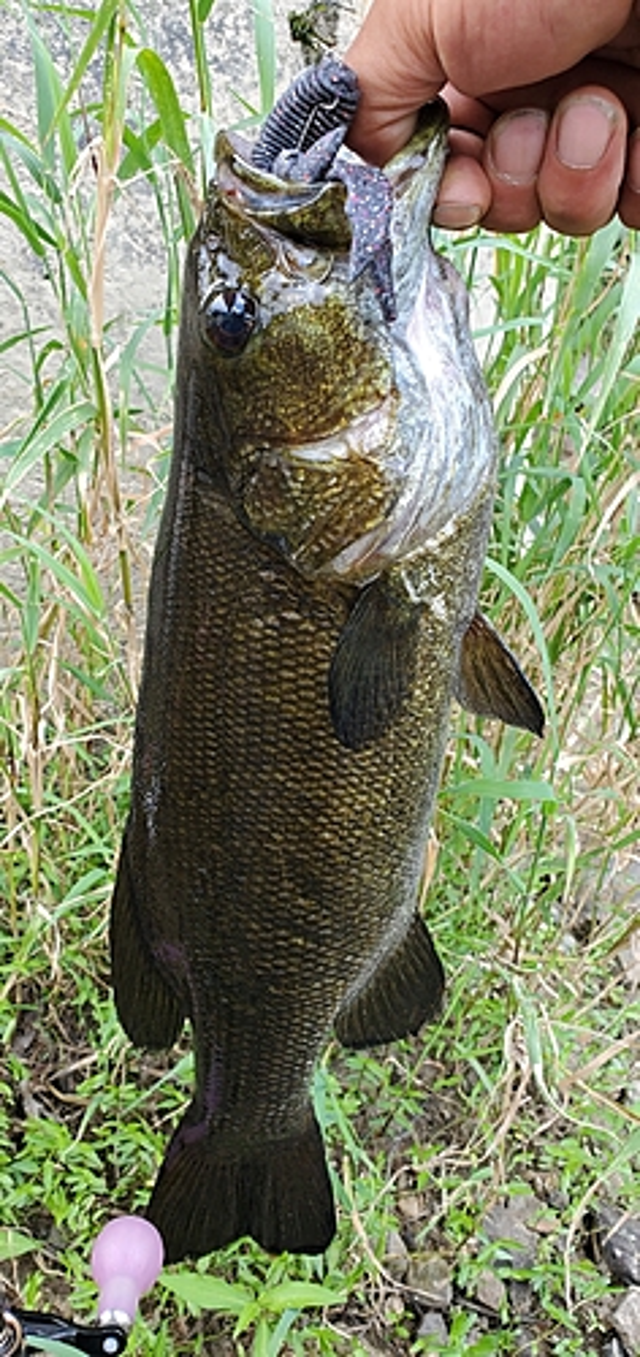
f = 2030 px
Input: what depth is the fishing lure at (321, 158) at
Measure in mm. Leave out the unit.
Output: 558
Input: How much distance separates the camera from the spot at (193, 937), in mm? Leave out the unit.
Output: 644
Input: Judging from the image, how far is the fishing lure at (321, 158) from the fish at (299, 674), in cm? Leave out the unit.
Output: 14.9
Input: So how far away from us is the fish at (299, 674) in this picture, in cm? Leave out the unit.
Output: 60.5
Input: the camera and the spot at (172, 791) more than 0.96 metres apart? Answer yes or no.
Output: No
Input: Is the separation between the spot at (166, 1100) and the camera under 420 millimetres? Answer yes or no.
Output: No
